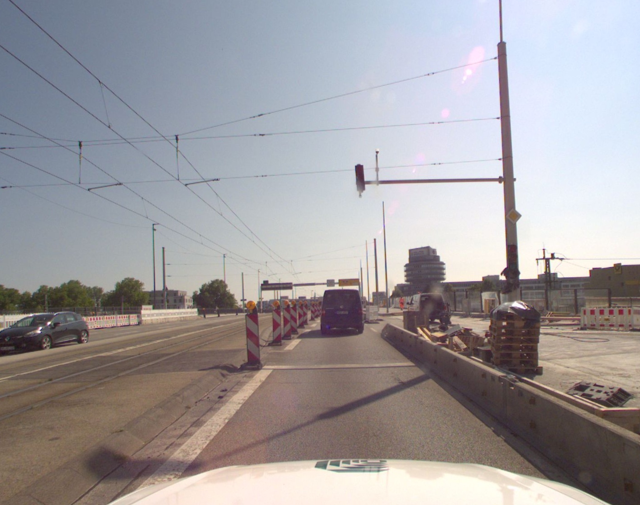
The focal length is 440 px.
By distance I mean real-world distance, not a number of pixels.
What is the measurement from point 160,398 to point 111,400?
0.66 meters

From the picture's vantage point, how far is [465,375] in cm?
671

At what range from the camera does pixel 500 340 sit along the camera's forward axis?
29.0 feet

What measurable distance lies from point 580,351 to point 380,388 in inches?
278

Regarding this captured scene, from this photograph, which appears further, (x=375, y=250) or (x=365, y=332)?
(x=375, y=250)

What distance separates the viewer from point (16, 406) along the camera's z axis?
640cm

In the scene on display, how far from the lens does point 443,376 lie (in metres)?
7.87

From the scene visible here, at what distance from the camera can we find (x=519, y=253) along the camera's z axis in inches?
530

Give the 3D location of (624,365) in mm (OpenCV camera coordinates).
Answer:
(6471, 2357, 8760)

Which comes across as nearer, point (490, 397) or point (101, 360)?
point (490, 397)

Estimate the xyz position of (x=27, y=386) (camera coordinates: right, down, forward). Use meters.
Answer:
(-5.24, 2.41, 8.06)

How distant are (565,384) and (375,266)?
52046mm

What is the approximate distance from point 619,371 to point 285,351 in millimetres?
8300

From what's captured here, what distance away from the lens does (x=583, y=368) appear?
8.79m

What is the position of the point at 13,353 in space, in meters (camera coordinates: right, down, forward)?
(-11.67, 3.87, 17.29)

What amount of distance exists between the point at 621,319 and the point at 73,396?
27.4 metres

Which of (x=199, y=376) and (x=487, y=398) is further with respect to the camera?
(x=199, y=376)

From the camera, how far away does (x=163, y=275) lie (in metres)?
59.9

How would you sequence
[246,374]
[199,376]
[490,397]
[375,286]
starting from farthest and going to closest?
1. [375,286]
2. [246,374]
3. [199,376]
4. [490,397]

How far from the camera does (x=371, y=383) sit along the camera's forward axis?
7.66 m

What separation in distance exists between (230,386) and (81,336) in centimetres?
1485

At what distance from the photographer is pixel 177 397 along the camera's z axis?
6.19 m

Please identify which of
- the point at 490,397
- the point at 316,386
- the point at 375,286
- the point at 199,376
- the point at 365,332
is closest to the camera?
the point at 490,397
